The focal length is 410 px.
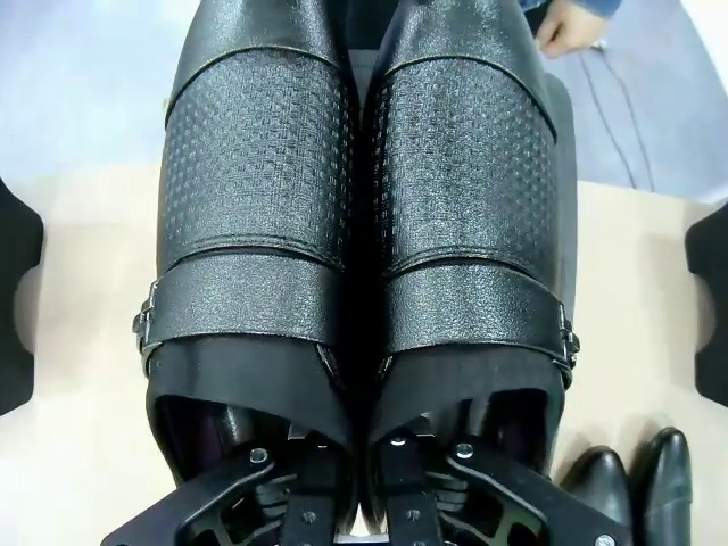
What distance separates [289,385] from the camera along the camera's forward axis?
0.099 m

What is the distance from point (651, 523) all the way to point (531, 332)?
11.29 inches

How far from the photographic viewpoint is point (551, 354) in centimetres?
10.5

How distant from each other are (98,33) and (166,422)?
1965 millimetres

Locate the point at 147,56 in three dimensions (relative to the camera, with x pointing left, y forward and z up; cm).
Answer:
(82.7, 126.4, 85.3)

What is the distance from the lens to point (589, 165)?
126.4 centimetres

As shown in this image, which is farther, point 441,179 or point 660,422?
point 660,422

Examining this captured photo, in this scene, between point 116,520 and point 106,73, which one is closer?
point 116,520

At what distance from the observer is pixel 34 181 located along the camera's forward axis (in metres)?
0.308

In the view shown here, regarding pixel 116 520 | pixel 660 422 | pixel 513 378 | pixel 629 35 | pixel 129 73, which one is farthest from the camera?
pixel 629 35

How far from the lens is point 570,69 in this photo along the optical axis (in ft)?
4.423

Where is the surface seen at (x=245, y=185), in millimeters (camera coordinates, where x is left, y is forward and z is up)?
(34, 112, 27)

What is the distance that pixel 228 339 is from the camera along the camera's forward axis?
0.099 m

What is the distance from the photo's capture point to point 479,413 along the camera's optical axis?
0.375 feet

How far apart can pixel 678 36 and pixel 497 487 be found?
8.496 ft

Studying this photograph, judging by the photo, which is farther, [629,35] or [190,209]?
[629,35]

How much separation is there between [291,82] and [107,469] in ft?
1.044

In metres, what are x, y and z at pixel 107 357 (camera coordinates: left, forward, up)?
(0.204, 0.281, -0.063)

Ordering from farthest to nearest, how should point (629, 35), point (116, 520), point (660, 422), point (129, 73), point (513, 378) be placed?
point (629, 35)
point (129, 73)
point (660, 422)
point (116, 520)
point (513, 378)

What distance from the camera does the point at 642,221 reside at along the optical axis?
0.328m

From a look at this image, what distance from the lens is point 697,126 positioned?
1354 millimetres

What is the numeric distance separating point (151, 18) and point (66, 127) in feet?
1.841
